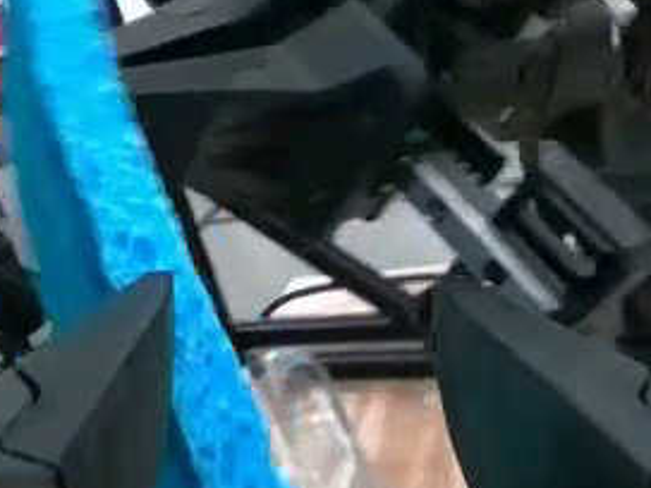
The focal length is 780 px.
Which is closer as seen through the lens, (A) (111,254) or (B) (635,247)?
(A) (111,254)

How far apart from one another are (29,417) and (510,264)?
0.452 feet

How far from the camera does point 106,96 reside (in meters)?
0.124

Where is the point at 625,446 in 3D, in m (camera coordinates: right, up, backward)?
(0.024, -0.016, -0.067)

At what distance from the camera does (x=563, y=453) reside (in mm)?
76

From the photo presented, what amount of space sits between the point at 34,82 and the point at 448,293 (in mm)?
74

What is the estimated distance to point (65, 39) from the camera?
124 millimetres

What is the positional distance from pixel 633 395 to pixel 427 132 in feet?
0.411

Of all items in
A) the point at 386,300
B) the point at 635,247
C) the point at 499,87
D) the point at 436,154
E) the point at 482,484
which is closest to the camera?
the point at 482,484

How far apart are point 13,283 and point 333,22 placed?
0.657 m

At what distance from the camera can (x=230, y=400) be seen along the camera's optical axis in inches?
4.48

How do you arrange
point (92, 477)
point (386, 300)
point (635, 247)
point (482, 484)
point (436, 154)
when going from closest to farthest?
1. point (92, 477)
2. point (482, 484)
3. point (635, 247)
4. point (436, 154)
5. point (386, 300)

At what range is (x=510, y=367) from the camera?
8.5 centimetres

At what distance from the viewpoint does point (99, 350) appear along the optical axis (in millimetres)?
79

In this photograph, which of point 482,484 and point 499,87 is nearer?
point 482,484

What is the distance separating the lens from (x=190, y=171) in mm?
182

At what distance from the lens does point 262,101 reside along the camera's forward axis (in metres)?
0.171

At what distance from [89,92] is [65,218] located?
21mm

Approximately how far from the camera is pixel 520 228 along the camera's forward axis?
18.8 centimetres

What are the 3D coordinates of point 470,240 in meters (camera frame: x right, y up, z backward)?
(0.034, 0.001, -0.191)

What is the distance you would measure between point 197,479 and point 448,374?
37 mm

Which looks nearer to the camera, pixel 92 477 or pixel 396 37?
pixel 92 477

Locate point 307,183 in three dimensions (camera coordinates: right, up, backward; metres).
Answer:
(-0.005, 0.016, -0.198)
